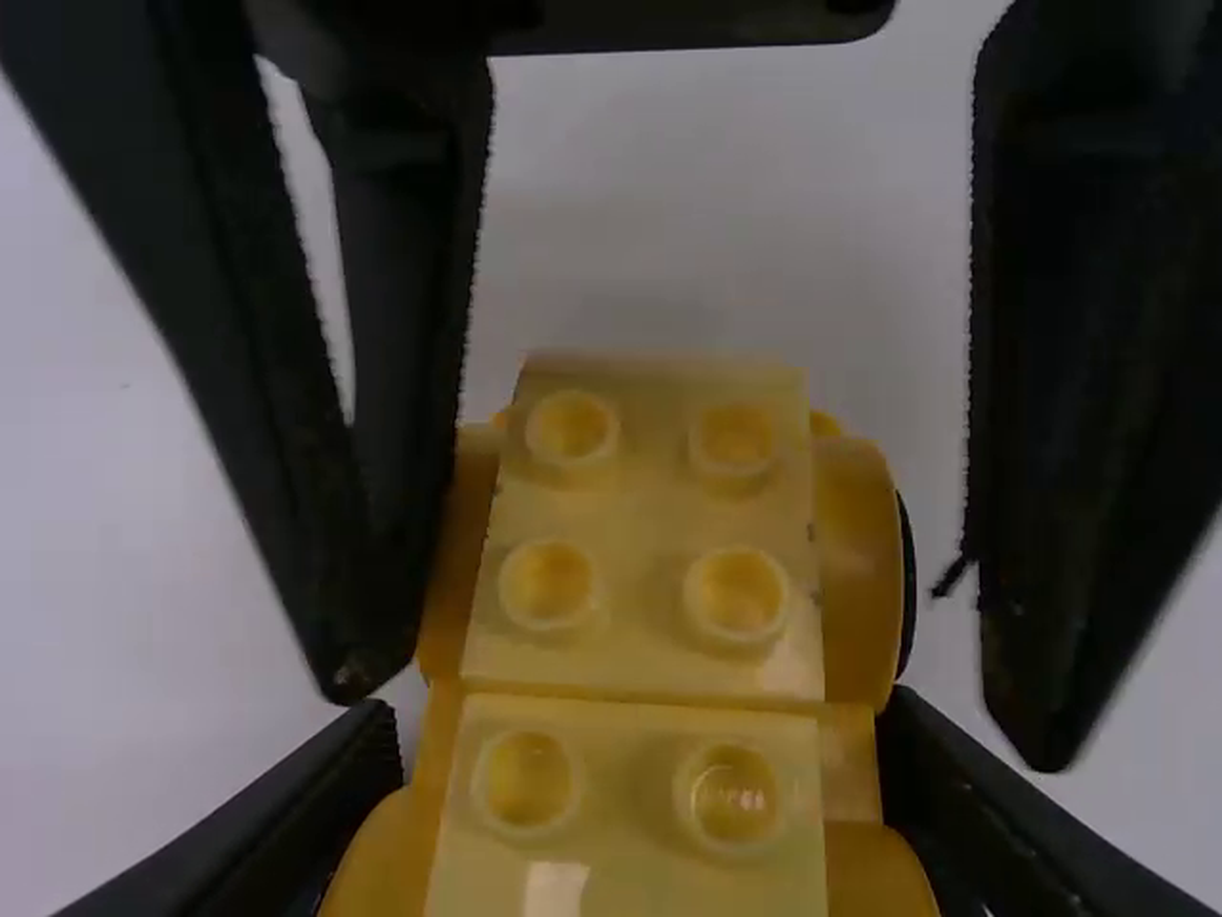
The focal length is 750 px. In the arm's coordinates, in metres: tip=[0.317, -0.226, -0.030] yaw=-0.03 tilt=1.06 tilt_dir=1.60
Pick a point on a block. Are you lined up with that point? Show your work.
Block: at (646, 564)
Spot straight below the gripper: (631, 736)
Offset right in the picture: about 0.006 m
Offset up in the picture: about 0.008 m
Picture right, in the arm's axes = (cos(yaw), sin(yaw)) = (cos(-0.03), sin(-0.03)) = (1.000, -0.030)
Picture up, in the arm's axes = (-sin(yaw), cos(yaw)) = (0.030, 1.000)
Move = offset right * picture right + offset up * picture up = 0.006 * (1.000, -0.030) + 0.008 * (0.030, 1.000) = (0.006, 0.008) m
Target = tip + move = (0.317, -0.226) + (0.006, 0.008) = (0.323, -0.218) m
Distance to move = sqrt(0.006^2 + 0.008^2) = 0.010 m
Lined up (within 0.02 m)? 0.010 < 0.02, so yes
